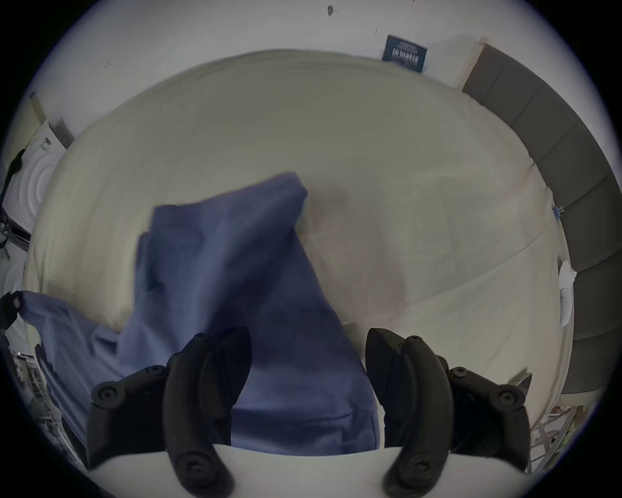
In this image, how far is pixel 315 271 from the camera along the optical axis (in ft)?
0.407

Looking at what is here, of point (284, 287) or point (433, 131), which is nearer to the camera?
point (284, 287)

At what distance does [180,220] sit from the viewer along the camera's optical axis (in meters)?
0.144

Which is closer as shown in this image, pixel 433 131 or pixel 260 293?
pixel 260 293

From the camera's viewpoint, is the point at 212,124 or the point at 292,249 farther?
the point at 212,124

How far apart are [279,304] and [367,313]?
6.2cm

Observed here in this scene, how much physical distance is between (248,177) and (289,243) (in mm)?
72

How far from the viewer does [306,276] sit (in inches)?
4.98

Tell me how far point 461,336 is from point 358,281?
0.356 ft

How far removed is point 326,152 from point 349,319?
147 millimetres

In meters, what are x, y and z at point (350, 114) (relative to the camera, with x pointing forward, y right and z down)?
(0.188, 0.049, -0.168)

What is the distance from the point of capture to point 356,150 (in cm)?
16.4

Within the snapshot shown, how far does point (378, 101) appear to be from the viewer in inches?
8.26

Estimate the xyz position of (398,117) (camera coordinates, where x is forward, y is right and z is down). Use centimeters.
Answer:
(19.6, 12.2, -18.4)

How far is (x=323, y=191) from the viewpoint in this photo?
5.70 inches

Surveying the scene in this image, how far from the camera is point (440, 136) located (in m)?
0.189

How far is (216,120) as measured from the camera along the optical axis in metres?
0.180

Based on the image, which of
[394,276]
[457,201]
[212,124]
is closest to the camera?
[394,276]

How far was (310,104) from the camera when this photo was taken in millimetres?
194

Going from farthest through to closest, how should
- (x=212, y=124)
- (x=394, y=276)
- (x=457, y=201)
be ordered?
1. (x=212, y=124)
2. (x=457, y=201)
3. (x=394, y=276)

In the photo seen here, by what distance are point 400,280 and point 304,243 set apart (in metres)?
0.075

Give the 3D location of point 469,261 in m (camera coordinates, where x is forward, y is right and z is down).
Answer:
(0.130, 0.147, 0.011)

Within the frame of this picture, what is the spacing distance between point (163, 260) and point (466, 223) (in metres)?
0.301
